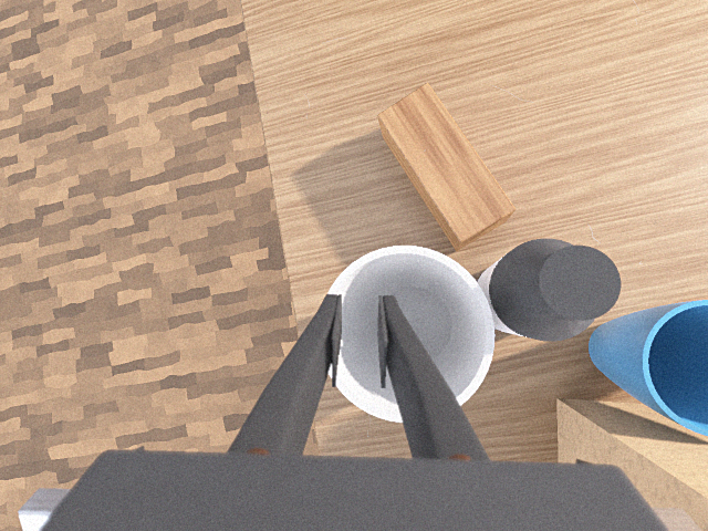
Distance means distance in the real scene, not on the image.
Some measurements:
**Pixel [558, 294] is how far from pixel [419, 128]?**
17 cm.

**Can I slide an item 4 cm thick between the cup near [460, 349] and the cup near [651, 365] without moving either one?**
Yes.

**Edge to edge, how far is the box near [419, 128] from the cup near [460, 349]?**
3 cm.

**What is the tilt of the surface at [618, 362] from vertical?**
5°.

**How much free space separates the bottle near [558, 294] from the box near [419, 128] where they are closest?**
2 cm.

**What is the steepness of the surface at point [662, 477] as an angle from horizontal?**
90°.

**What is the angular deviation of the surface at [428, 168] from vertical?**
90°.

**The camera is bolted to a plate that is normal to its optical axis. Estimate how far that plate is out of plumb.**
78°.

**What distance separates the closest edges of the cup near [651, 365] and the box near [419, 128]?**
9 cm.

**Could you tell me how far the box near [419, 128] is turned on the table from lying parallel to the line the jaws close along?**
58°.

